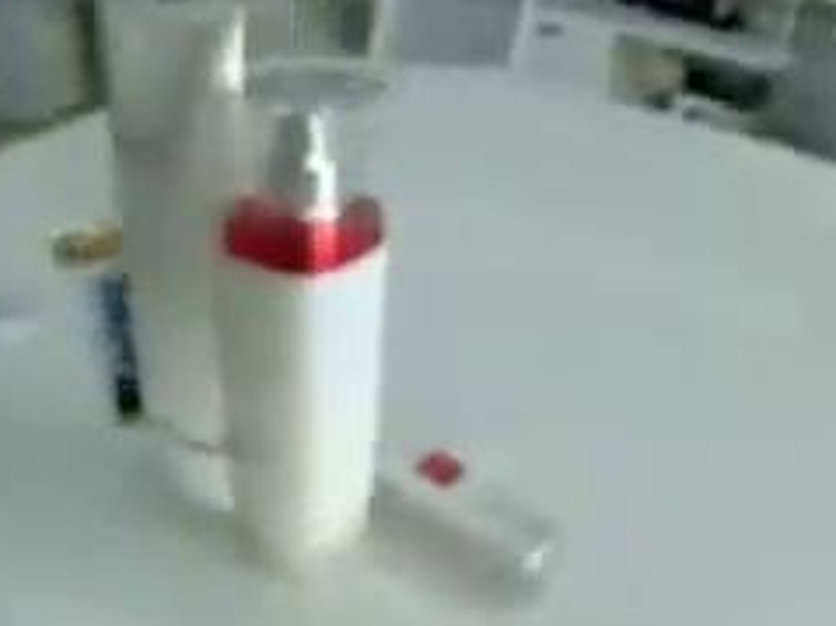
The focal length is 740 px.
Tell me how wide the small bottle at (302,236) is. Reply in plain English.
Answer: That'd be about 5 centimetres.
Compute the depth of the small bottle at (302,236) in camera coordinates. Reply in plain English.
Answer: I'd estimate 19 centimetres.
